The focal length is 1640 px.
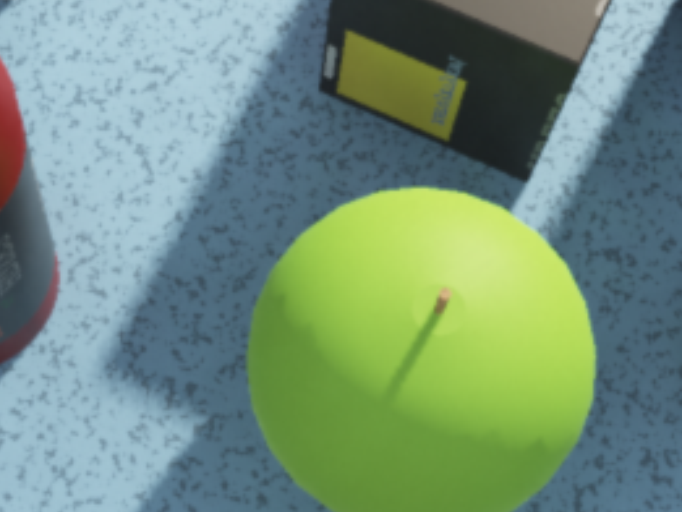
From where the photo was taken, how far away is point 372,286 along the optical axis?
0.35 meters

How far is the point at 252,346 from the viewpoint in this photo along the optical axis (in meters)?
0.37

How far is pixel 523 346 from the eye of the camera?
351 mm

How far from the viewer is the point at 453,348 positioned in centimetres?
34.6

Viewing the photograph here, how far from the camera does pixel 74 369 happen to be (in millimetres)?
414
